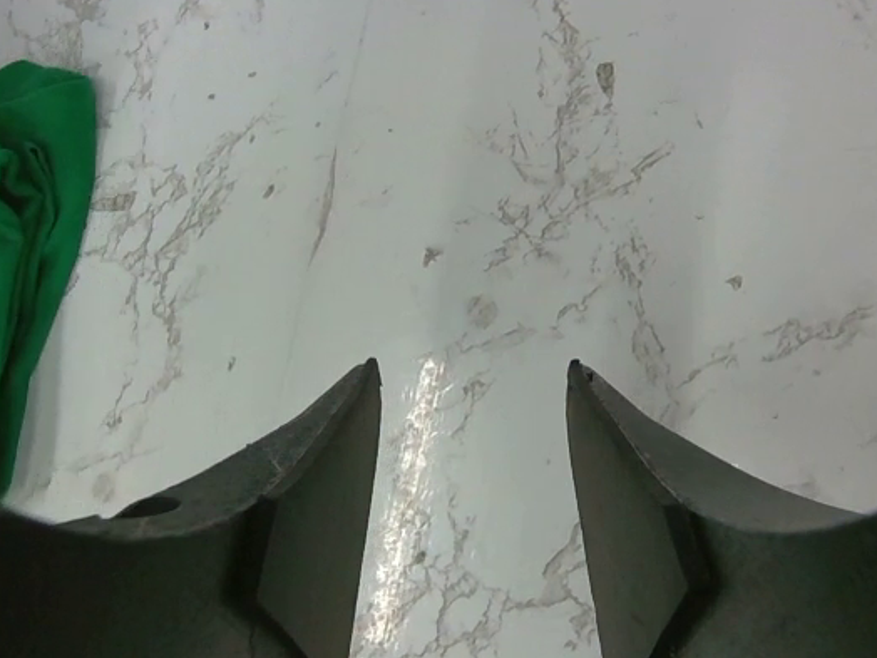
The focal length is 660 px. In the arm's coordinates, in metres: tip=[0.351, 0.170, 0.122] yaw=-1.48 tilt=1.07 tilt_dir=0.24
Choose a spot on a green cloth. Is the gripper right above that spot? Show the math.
Green cloth: at (24, 118)
Spot straight below the gripper: (548, 394)
Offset right in the picture ≈ -0.240 m
Offset up in the picture ≈ 0.130 m
Picture right, in the arm's axes = (cos(yaw), sin(yaw)) = (cos(-1.48), sin(-1.48)) = (0.091, -0.996)
Picture up, in the arm's axes = (-sin(yaw), cos(yaw)) = (0.996, 0.091)
Move = offset right * picture right + offset up * picture up = -0.240 * (0.091, -0.996) + 0.130 * (0.996, 0.091) = (0.108, 0.251) m
Target = tip + move = (0.351, 0.170) + (0.108, 0.251) = (0.459, 0.421) m
Length of the move = sqrt(0.108^2 + 0.251^2) = 0.273 m
Lined up (within 0.02 m)? 0.273 >= 0.02, so no
